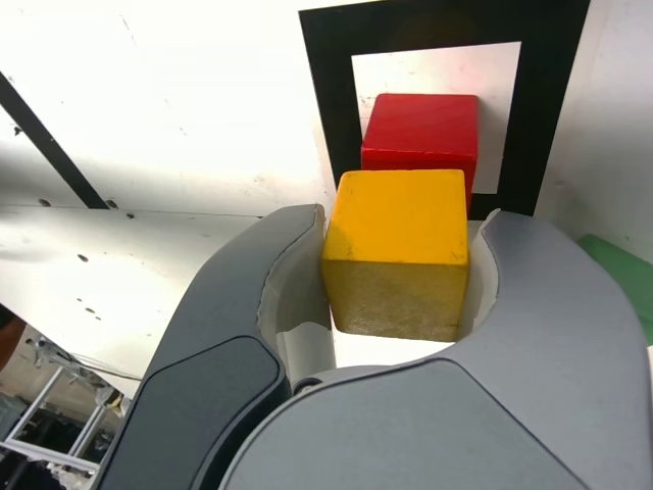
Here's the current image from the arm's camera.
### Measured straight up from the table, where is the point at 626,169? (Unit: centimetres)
It's 0.0 cm up.

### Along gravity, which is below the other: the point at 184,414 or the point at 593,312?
The point at 593,312 is lower.

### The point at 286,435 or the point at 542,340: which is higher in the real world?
It's the point at 286,435.

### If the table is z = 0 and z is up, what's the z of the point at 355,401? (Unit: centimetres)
Its height is 13.7 cm.

